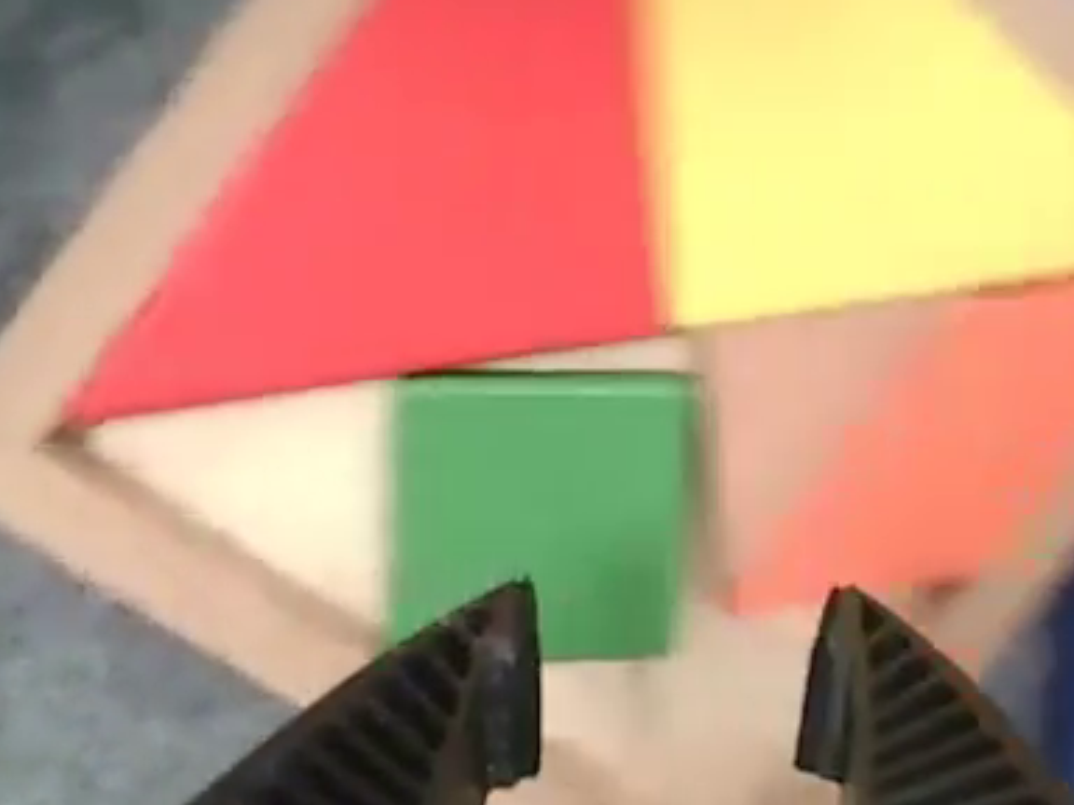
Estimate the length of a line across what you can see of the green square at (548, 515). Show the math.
True size ≈ 3.7 cm
Endpoints: (386, 513), (693, 518)
Apparent size = √((693 - 386)² + (518 - 513)²) = 307 px
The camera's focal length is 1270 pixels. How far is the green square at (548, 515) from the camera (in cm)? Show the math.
Distance = focal length × true size / apparent size = 1270 × 3.7 / 307 = 15.3 cm
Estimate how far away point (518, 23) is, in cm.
14.1
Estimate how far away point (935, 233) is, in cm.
15.5
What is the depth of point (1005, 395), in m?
0.16
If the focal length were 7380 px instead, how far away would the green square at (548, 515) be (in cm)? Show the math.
Distance = focal length × true size / apparent size = 7380 × 3.7 / 307 = 88.9 cm
